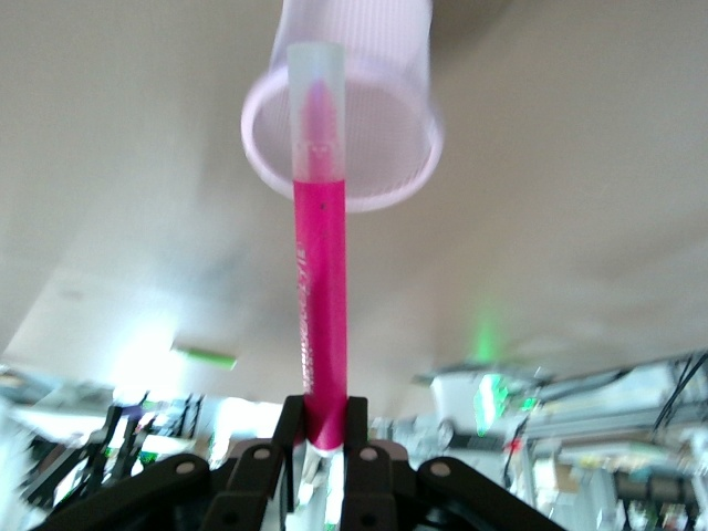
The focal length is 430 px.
1. Figure out the depth difference between the spot at <29, 267> and the closer pink pen located at <319, 266>
Depth difference is 42.6 centimetres.
2. Figure out the depth difference between the spot at <445, 45> and the closer spot at <145, 471>
Depth difference is 14.4 centimetres.
3. Figure out the depth difference between the spot at <197, 387> and the closer spot at <576, 320>
Depth difference is 57.9 centimetres.
4. What's the distance from my viewpoint to the spot at <464, 163>?
The spot at <464, 163> sits about 33.6 centimetres away.
5. Can you estimate how far the pink pen located at <319, 266> is from the spot at <145, 471>?
~7.0 centimetres
6. how far away is the spot at <469, 447> from the camera in this shot
Around 82.7 centimetres.
7. In the actual world, the spot at <469, 447> is how far from the spot at <576, 320>?
My estimate is 37.8 centimetres.
